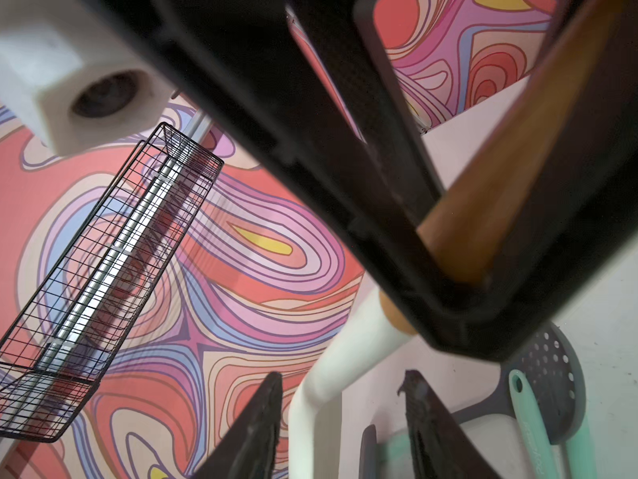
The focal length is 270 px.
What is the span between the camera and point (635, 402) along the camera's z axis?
0.630 ft

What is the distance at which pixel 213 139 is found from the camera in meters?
0.579

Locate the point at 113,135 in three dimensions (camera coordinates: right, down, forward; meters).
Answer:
(-0.057, -0.028, 0.081)

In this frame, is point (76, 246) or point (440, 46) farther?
point (440, 46)

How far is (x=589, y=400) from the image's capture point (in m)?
0.216

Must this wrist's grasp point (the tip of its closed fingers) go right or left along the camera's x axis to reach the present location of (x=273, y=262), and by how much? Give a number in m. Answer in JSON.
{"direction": "left", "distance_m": 0.107}

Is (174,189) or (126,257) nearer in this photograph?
(126,257)

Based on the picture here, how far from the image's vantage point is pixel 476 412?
0.953 ft

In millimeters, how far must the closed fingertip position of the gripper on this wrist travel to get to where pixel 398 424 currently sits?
364

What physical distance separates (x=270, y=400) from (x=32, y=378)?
55.5 centimetres

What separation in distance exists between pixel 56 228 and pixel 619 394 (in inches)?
29.97

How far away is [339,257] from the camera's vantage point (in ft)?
2.192

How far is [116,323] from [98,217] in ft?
0.585

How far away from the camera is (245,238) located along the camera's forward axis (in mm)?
597

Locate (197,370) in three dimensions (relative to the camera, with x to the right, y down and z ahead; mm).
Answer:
(-232, 238, 549)

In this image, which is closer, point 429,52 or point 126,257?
point 126,257

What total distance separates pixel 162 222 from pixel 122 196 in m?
0.077

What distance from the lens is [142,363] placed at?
0.520 meters

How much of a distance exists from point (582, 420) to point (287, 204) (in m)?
0.559

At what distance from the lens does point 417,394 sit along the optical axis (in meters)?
0.079

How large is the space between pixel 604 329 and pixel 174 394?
0.645 metres

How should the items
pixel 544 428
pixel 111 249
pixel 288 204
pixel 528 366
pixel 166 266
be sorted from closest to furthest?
pixel 544 428 < pixel 528 366 < pixel 111 249 < pixel 166 266 < pixel 288 204

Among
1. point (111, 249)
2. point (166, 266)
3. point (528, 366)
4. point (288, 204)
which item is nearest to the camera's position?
point (528, 366)

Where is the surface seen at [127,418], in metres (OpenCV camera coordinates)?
(-0.333, 0.295, 0.507)

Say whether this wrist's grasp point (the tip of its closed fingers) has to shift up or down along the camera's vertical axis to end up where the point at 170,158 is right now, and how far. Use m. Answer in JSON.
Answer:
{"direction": "up", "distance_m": 0.190}

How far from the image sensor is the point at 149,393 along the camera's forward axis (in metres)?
0.520

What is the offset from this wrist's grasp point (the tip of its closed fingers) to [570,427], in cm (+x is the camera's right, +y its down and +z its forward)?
(19.1, 9.1, 10.1)
